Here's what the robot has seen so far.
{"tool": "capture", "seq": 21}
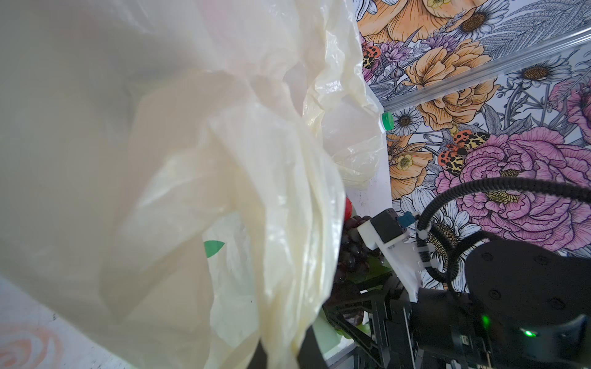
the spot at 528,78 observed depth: 64.1 cm
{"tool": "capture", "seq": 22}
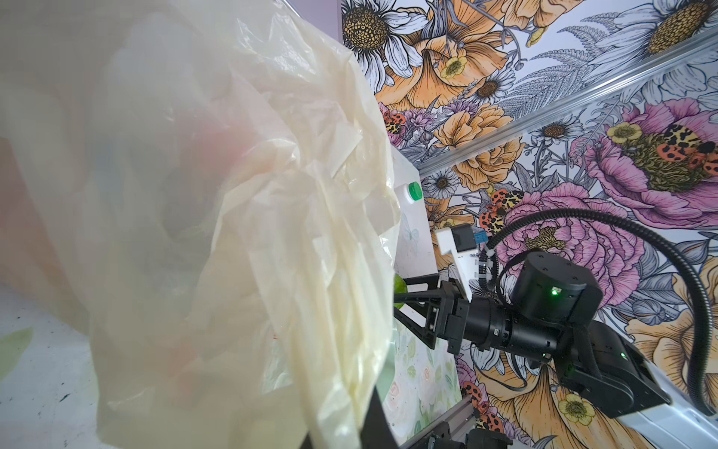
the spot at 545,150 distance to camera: 78.9 cm
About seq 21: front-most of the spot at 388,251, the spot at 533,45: The spot at 388,251
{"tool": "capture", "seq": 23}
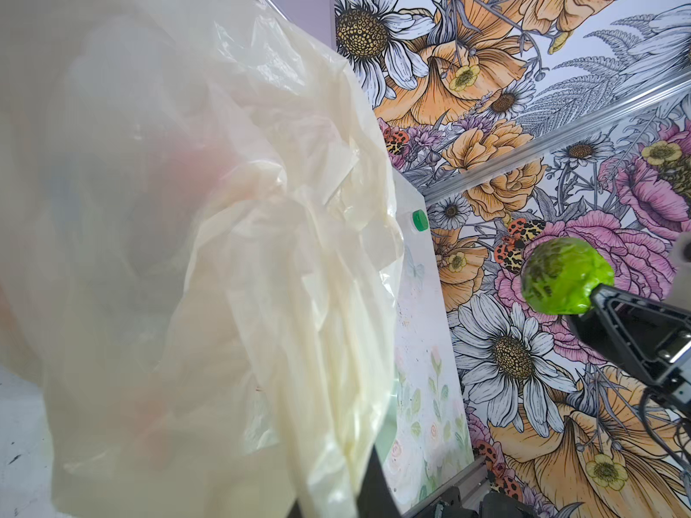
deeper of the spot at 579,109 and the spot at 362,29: The spot at 579,109
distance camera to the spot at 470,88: 66.6 cm
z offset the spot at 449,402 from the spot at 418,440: 14.7 cm
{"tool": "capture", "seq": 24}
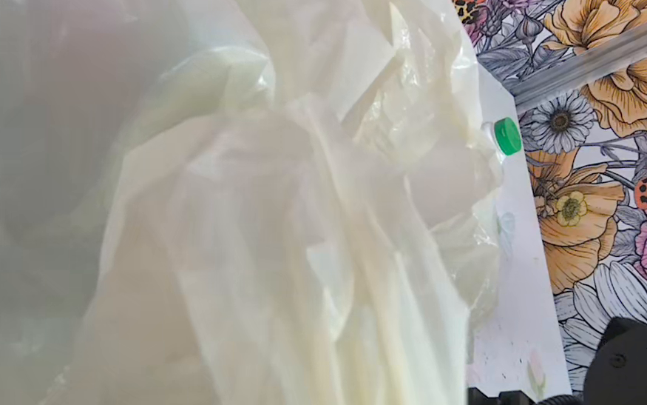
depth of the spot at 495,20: 81.3 cm
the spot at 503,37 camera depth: 85.2 cm
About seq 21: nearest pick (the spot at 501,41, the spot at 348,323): The spot at 348,323
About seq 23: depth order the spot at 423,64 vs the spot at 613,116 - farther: The spot at 613,116
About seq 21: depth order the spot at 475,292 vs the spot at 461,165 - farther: The spot at 461,165
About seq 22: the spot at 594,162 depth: 70.7 cm
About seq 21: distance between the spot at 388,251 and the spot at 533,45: 86.1 cm
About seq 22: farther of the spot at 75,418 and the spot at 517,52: The spot at 517,52
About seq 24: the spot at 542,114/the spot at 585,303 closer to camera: The spot at 585,303
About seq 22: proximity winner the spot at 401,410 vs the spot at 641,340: The spot at 401,410
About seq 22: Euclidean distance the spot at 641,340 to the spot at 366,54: 88.8 cm
